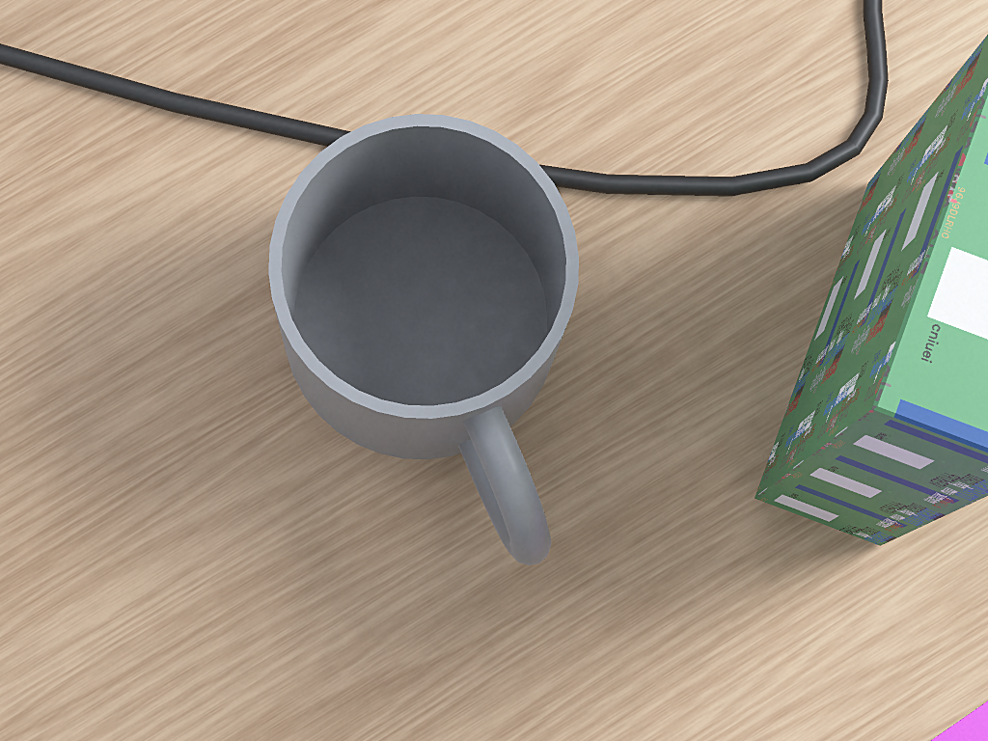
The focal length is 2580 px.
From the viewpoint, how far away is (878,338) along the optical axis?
545mm

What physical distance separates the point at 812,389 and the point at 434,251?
112 mm

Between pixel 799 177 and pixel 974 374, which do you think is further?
pixel 799 177

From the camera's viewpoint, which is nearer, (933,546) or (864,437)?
(864,437)

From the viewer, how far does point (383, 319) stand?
0.680 meters

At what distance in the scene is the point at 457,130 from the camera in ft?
2.006

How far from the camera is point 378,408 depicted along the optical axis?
60.0 cm

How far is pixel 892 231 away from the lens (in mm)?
593

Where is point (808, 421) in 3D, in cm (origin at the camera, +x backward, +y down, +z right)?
(-62.1, 1.2, 7.6)

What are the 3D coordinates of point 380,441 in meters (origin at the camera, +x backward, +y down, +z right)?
(-0.653, 0.018, -0.029)

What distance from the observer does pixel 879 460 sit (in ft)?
1.848

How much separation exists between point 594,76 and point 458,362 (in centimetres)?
8.7

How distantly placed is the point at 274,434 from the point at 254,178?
0.228 feet

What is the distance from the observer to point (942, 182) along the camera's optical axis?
0.536 m

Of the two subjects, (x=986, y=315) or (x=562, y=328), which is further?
(x=562, y=328)

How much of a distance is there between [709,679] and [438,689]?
0.071 meters

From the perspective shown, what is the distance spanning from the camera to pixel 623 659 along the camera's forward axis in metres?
0.673
